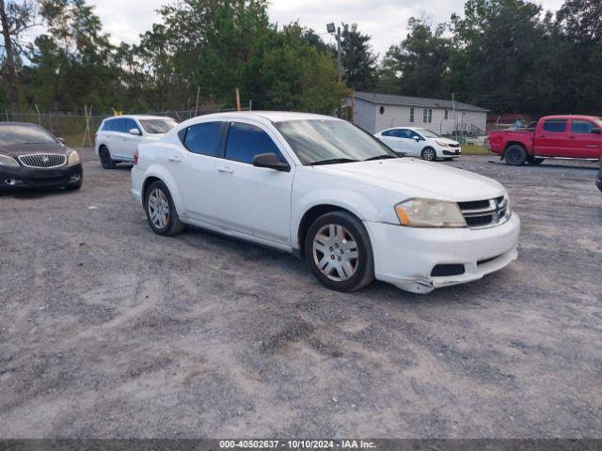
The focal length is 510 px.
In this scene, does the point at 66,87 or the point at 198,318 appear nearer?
the point at 198,318

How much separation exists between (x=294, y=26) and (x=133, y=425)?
3801 centimetres

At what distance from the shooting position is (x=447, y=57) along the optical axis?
6644 centimetres

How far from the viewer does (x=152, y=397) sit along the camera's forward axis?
2922 mm

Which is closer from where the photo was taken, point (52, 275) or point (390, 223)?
point (390, 223)

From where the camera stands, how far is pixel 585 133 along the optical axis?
16.1 meters

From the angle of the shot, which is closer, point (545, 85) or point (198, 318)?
point (198, 318)

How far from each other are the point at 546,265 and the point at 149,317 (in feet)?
13.7

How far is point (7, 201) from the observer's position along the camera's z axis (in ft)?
31.6

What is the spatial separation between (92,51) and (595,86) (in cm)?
4629

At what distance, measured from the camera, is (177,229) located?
6.50 meters

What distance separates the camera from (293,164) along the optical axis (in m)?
4.91

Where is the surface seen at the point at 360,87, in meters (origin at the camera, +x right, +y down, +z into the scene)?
(7.73, -17.83, 65.50)

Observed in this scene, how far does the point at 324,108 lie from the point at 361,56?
3806 cm

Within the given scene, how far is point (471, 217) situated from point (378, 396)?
6.64ft

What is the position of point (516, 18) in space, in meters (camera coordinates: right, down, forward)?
(22.39, -21.51, 52.50)

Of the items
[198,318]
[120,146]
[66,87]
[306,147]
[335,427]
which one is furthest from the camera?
[66,87]

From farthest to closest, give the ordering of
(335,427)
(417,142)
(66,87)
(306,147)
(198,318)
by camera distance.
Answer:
(66,87), (417,142), (306,147), (198,318), (335,427)

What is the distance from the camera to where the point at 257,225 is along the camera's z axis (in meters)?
5.26

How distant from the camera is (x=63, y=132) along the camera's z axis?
29.8 meters

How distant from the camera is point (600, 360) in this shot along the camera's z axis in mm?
3334

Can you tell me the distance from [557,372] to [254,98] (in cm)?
2995

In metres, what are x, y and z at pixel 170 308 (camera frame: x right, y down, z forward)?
(-1.09, 0.70, 4.25)
